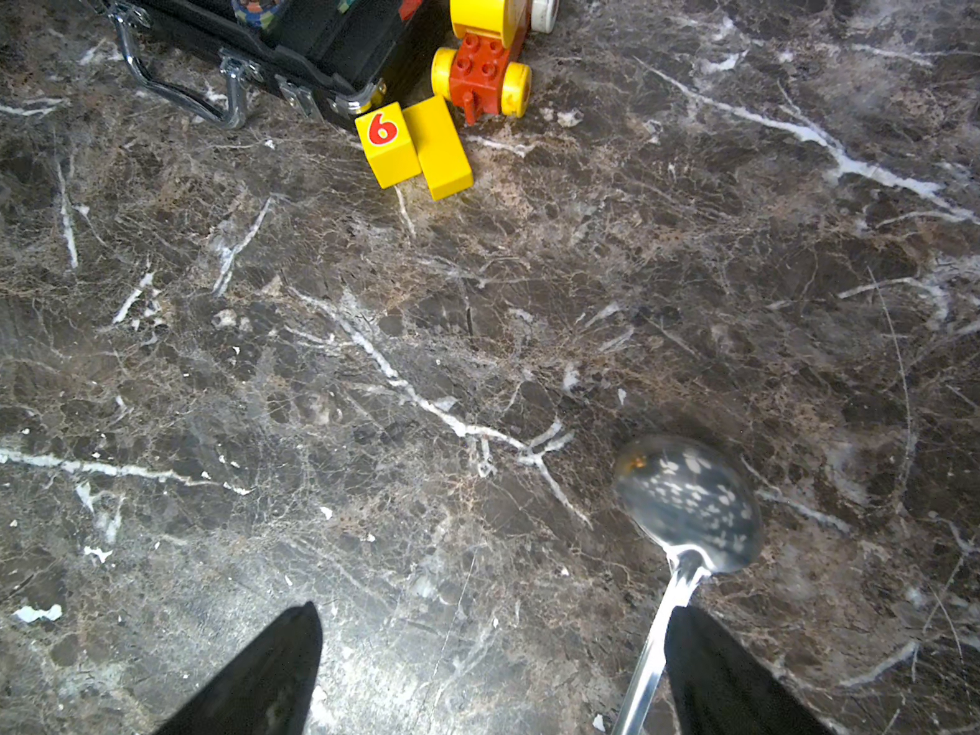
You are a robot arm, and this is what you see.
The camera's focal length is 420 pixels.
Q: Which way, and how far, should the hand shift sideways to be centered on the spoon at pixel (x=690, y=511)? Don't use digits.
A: Right ten centimetres
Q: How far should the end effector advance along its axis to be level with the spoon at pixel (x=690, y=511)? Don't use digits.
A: Nine centimetres
